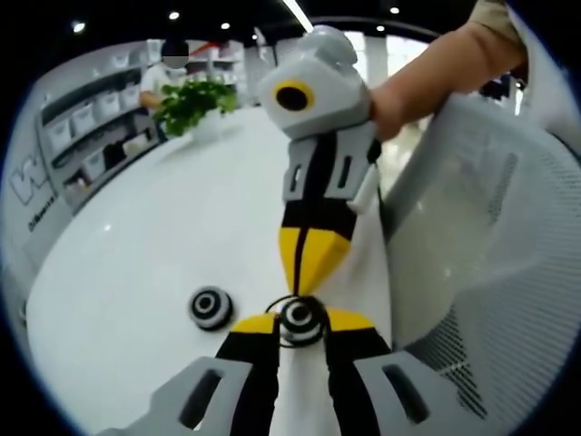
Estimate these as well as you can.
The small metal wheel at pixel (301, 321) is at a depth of 12.8 centimetres.
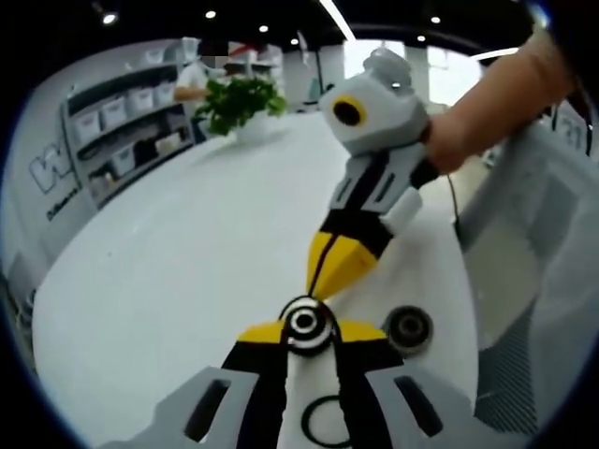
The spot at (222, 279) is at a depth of 20.3 centimetres.
